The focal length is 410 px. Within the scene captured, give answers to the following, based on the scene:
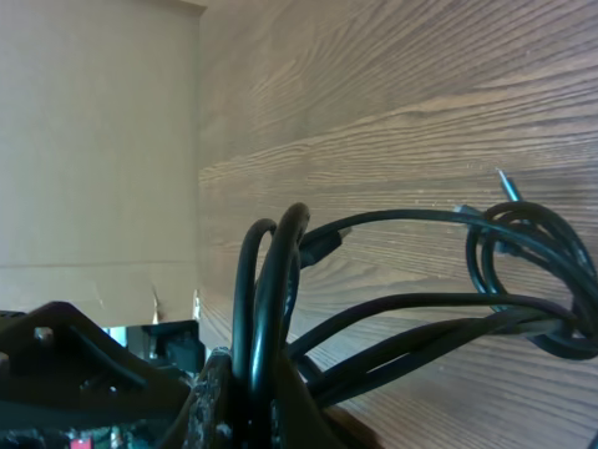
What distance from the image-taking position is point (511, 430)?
32.2 centimetres

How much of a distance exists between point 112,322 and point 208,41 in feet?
2.209

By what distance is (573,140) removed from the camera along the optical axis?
0.933ft

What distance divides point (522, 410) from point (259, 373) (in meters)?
0.312

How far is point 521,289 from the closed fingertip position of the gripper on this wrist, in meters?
0.281

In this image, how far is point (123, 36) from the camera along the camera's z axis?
87.1 cm

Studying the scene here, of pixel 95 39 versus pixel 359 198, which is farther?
pixel 95 39

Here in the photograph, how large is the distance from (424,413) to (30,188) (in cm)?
81.1

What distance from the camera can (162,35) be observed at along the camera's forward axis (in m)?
0.919

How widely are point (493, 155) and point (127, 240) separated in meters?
0.784

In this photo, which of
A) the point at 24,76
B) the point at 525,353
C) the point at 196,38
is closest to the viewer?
the point at 525,353

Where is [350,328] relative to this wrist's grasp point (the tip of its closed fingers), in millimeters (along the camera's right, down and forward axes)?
(69, 89, 392)

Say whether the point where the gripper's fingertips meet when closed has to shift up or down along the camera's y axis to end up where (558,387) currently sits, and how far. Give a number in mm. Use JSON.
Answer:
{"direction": "down", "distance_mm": 78}

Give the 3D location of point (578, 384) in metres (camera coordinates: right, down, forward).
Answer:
(0.185, 0.106, 0.283)

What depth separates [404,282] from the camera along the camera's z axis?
1.359 feet

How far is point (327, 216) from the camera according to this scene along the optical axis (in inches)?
20.61

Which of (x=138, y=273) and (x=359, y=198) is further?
(x=138, y=273)

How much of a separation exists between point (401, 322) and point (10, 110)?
827 mm

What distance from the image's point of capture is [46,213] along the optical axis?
2.616 ft

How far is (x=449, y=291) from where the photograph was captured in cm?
36.9

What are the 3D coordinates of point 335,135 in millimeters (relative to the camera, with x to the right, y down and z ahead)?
(44, -110, 506)

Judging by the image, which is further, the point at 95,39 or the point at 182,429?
the point at 95,39

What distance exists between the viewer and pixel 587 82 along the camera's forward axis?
27.7cm

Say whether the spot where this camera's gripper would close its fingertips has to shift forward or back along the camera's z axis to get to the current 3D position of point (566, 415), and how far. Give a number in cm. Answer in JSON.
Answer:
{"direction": "forward", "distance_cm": 19.5}

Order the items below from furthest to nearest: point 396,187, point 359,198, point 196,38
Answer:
point 196,38, point 359,198, point 396,187

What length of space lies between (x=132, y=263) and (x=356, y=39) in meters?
0.689

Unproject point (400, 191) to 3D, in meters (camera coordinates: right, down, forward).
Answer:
(0.101, -0.033, 0.418)
